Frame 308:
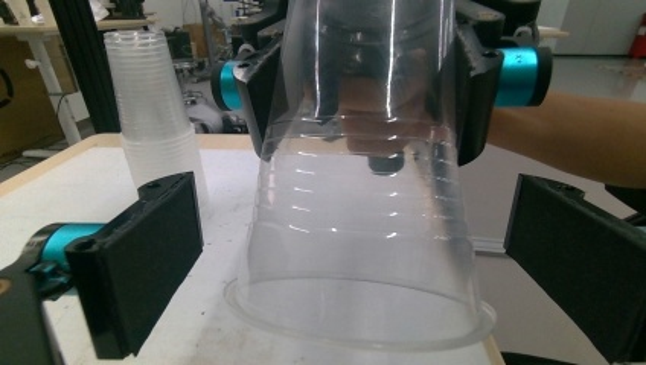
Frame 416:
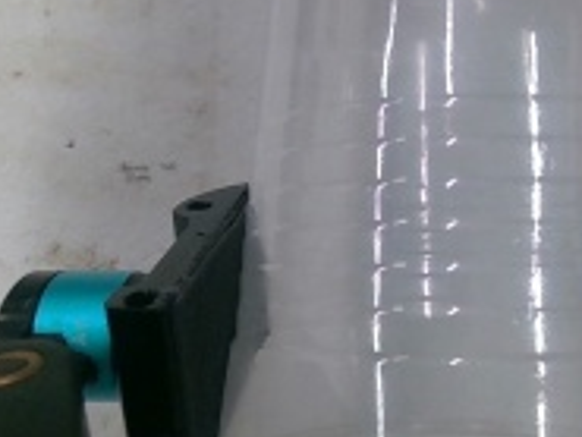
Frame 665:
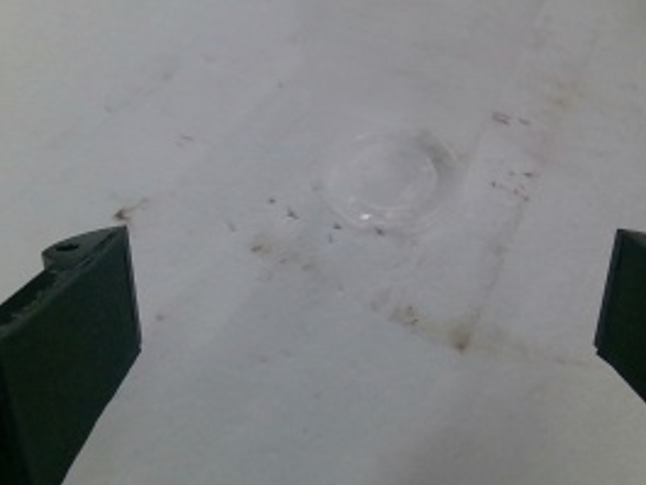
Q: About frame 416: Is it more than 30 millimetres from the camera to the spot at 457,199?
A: yes
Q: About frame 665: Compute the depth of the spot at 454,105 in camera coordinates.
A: about 213 millimetres
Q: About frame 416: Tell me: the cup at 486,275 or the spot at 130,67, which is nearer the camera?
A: the cup at 486,275
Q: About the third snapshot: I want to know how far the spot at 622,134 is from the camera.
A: about 203 millimetres
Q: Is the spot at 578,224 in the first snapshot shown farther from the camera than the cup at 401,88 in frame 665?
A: no
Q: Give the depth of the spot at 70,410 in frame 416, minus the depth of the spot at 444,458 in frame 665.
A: -68 millimetres
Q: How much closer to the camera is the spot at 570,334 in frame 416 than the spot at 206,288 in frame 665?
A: 98 millimetres
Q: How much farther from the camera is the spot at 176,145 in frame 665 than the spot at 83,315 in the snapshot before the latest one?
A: 121 millimetres
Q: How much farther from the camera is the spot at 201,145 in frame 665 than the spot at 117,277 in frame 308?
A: 132 millimetres
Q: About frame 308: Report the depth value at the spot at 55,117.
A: about 2098 millimetres
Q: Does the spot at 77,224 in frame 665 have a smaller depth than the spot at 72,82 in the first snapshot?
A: yes
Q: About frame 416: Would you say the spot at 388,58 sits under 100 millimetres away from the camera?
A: yes
